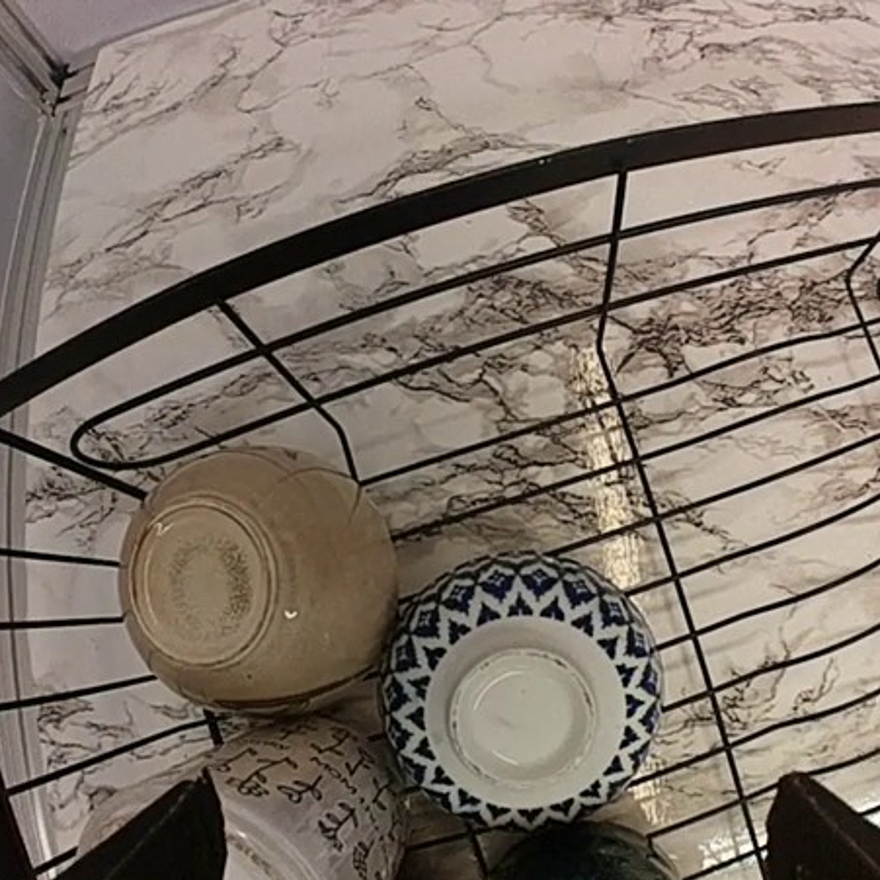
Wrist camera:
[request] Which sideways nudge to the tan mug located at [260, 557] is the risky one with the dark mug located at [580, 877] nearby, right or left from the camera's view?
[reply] right
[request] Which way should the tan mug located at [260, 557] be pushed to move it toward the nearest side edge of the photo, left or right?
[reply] left
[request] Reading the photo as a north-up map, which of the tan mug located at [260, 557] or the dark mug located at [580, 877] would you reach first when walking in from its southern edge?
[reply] the dark mug
